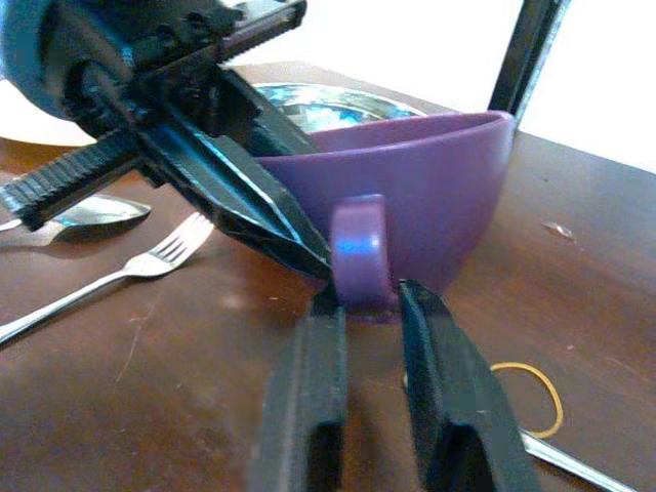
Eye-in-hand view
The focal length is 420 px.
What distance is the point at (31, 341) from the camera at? 17.7 cm
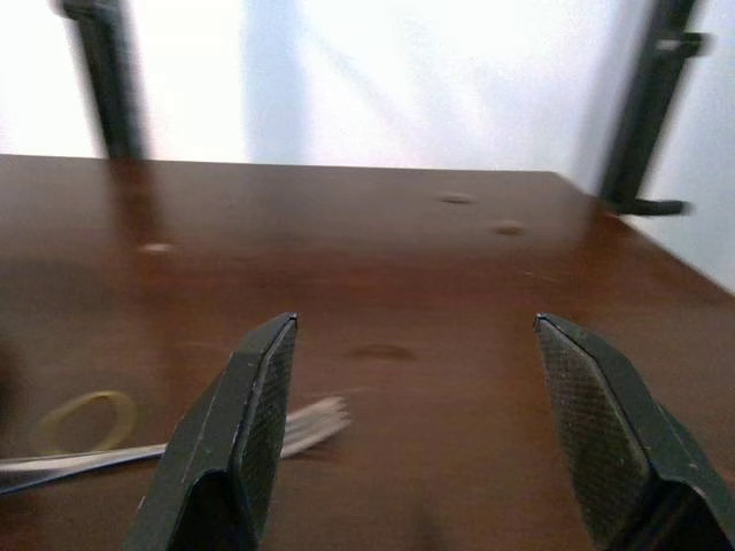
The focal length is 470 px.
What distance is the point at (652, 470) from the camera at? 6.6 cm
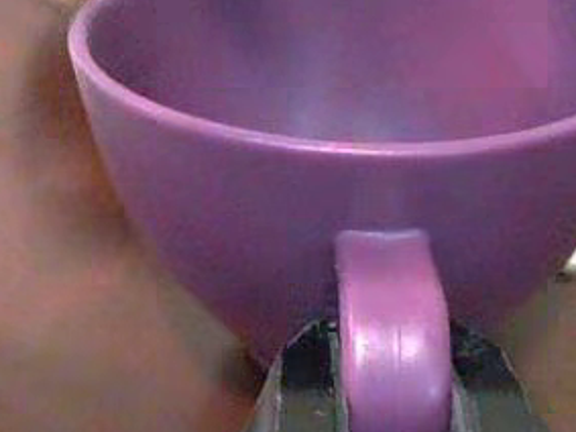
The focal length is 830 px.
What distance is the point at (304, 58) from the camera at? 19.1 cm
